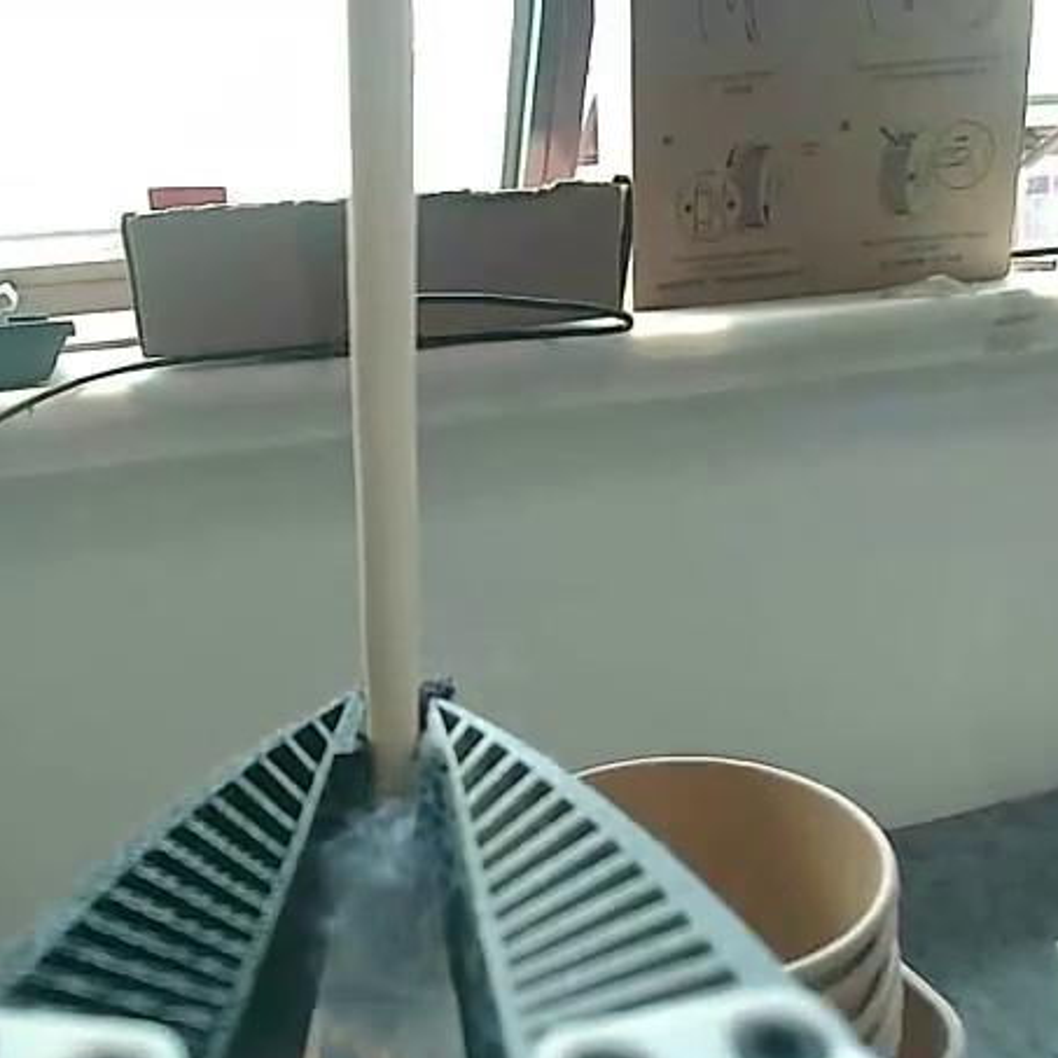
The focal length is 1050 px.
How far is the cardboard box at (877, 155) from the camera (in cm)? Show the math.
Actual span ~ 19.3 cm
Endpoints: (634, 155), (1019, 155)
Span in the image = 1019 - 634 = 385 px
Distance = focal length * actual span / span in the image = 1050 * 19.3 / 385 = 52.6 cm
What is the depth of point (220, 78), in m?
0.726
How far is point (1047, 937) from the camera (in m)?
0.465
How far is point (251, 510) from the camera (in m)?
0.437
